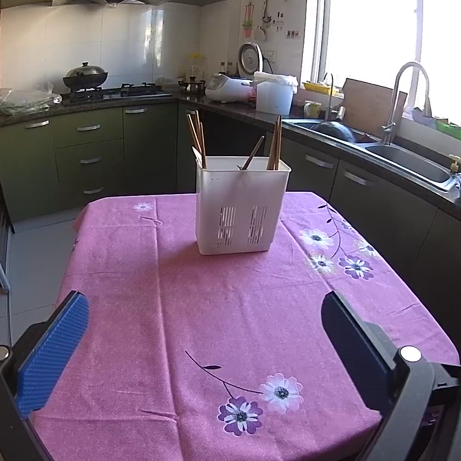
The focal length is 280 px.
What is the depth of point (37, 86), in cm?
170.9
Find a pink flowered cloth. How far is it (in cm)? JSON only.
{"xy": [205, 374], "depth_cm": 28.8}
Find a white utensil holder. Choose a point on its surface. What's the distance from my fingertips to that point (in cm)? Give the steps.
Where the fingertips would meet: pixel (203, 289), depth ≈ 13.1 cm
White utensil holder: pixel (239, 203), depth ≈ 43.6 cm
Ahead = object depth − fingertip depth = 43.6 − 13.1 = 30.5 cm
Right of the fingertips ≈ 5.4 cm
Down from the fingertips ≈ -5.3 cm
Total distance = √(ahead² + right² + down²) = √(30.5² + 5.4² + (-5.3)²) = 31.4 cm
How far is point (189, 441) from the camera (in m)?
0.213
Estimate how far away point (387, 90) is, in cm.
113.0
